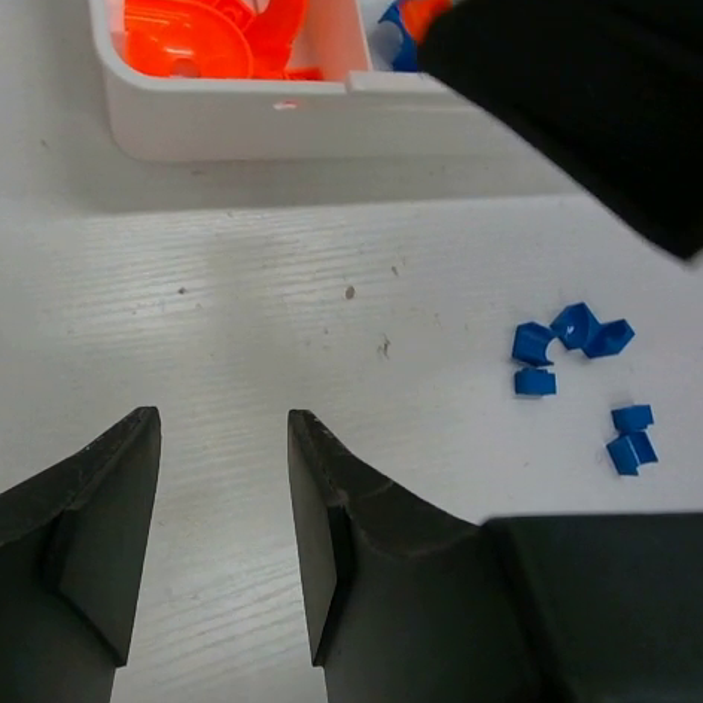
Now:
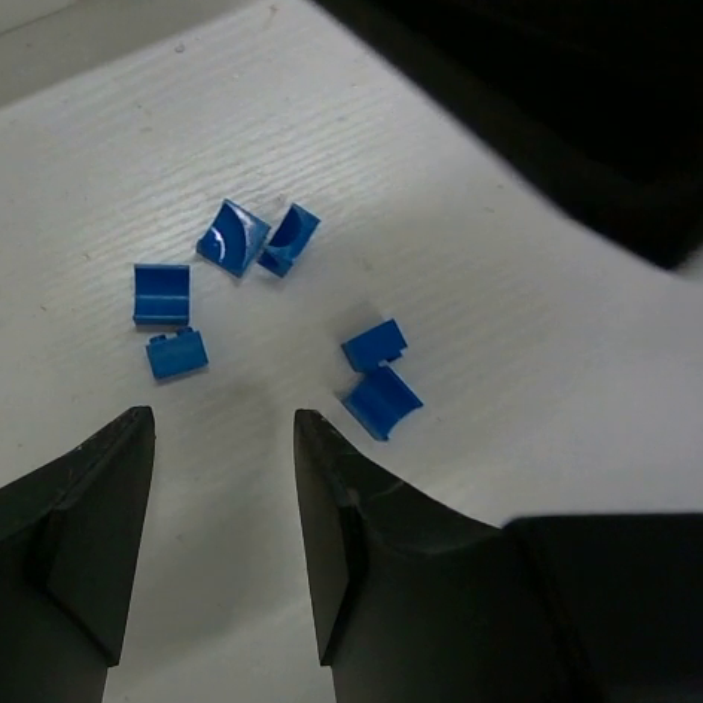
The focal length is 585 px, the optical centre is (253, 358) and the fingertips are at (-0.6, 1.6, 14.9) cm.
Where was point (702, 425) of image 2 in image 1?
out of view
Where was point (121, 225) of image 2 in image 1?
[514, 293]
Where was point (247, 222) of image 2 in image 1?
[591, 319]
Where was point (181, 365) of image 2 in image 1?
[532, 390]
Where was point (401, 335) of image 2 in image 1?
[651, 416]
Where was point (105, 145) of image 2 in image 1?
[514, 243]
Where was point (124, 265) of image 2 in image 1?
[510, 319]
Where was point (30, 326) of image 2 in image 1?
[455, 336]
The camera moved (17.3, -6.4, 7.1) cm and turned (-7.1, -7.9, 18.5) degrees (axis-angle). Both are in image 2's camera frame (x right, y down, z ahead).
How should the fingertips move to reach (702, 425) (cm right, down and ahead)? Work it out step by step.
Same point in image 1: out of view, so can't triangulate
Depth by eye ~ 18.8 cm
Right of the camera ~ 14.6 cm
Down from the camera ~ 2.2 cm
From the fingertips = (right, down, depth) - fingertips = (14.6, 2.2, 18.8) - (-0.6, 1.6, 14.9) = (15.2, 0.6, 3.9) cm
Would closing now pinch that exact spot? no
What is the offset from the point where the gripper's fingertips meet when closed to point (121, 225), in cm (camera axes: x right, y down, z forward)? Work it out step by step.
Same point in image 1: (514, 293)
Lens distortion: small
With the camera's turn undone = (514, 293) rotated by (7.1, 7.9, -18.5) degrees = (576, 109)
Disparity in x = 576 - 121 = 455 px
Pixels from centre = 576 - 253 = 323 px
Depth = (focal length * move right - pixels from centre * move ahead) / disparity = (585 * 17.3 - 323 * 7.1) / 455 = (10120.5 - 2293.3) / 455 = 7827.2 / 455 = 17.2 cm
Right of the camera = (x - centre x) * depth / focal length = (121 - 253) * 17.2 / 585 = -3.9 cm
Down from the camera = (y - centre y) * depth / focal length = (225 - 358) * 17.2 / 585 = -3.9 cm
From the fingertips = (right, down, depth) - fingertips = (-3.9, -3.9, 17.2) - (-0.6, 1.6, 14.9) = (-3.3, -5.5, 2.3) cm
Would closing now pinch that exact spot? no
